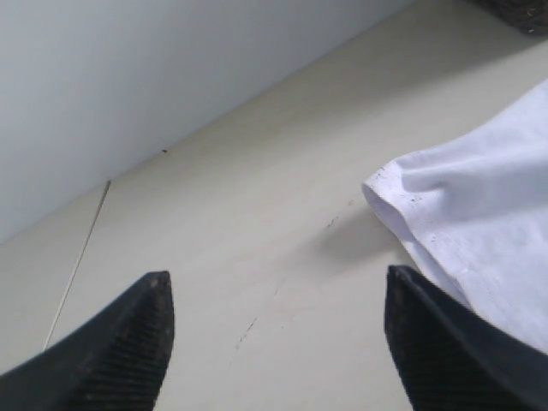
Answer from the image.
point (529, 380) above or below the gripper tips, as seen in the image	below
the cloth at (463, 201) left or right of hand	right
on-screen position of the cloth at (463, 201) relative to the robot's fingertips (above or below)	above
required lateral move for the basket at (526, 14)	right
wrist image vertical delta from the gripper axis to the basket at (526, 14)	3.3 inches up
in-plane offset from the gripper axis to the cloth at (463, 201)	5.6 inches right, then 2.0 inches down
